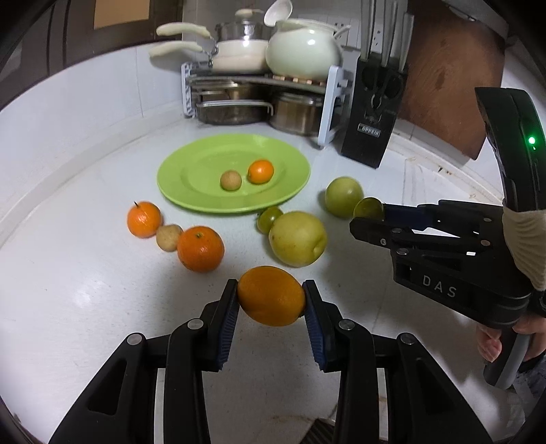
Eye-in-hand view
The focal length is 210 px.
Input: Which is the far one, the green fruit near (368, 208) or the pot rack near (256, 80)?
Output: pot rack
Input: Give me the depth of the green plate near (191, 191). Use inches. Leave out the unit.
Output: 9.9
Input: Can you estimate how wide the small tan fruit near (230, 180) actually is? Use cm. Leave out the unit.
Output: 2.7
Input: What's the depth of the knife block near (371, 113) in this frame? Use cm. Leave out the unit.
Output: 29.8
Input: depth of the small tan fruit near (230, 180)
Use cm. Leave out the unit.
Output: 24.8
